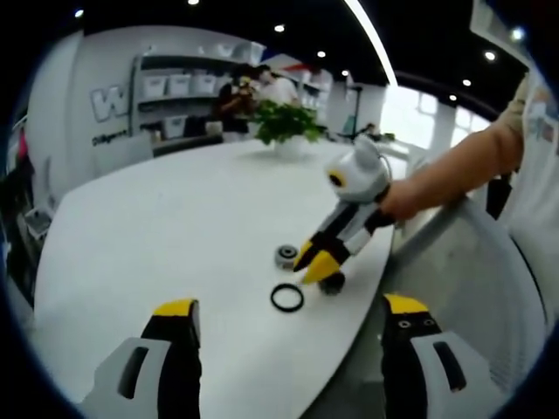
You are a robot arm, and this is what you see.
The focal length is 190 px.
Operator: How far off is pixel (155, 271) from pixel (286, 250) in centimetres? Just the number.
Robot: 23
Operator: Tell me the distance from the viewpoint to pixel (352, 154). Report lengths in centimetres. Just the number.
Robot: 21
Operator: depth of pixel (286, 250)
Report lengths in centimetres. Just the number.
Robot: 30
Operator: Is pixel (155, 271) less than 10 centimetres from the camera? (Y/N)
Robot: N
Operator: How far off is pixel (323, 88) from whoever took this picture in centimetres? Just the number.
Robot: 371
